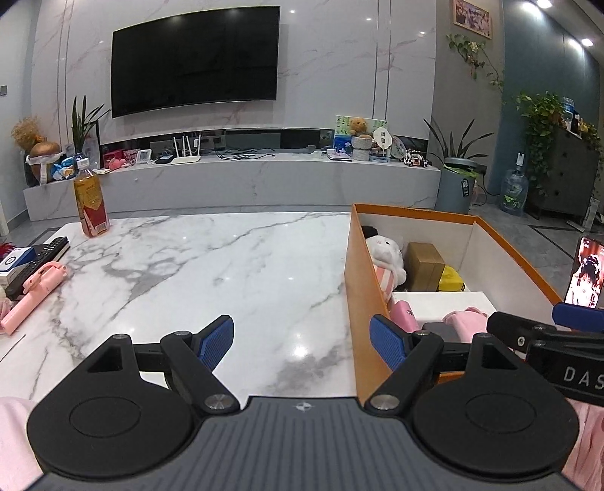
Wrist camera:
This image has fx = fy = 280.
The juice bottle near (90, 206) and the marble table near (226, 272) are 39.2 cm apart.
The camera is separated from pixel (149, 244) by 51.2 cm.
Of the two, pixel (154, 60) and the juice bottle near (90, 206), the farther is pixel (154, 60).
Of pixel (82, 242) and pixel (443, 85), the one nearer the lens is pixel (82, 242).
